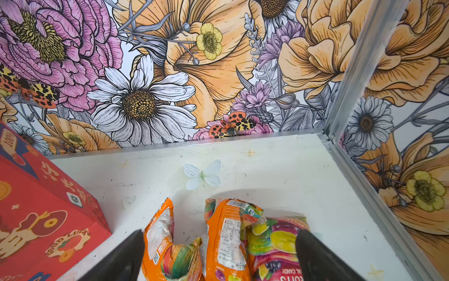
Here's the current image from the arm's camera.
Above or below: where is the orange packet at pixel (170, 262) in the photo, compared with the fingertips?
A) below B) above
A)
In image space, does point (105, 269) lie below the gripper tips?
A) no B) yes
B)
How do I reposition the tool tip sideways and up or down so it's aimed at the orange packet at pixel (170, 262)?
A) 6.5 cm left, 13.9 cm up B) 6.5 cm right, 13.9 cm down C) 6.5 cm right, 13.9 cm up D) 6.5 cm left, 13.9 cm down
D)
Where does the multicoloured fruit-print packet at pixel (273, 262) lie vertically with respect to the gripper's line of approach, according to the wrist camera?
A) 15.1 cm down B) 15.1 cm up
A)
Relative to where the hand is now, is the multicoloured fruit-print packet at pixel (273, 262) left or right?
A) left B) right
B)
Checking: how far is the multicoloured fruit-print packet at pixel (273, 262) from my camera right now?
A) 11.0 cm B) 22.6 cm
B)
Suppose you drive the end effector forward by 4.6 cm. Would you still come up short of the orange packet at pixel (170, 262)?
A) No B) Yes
B)
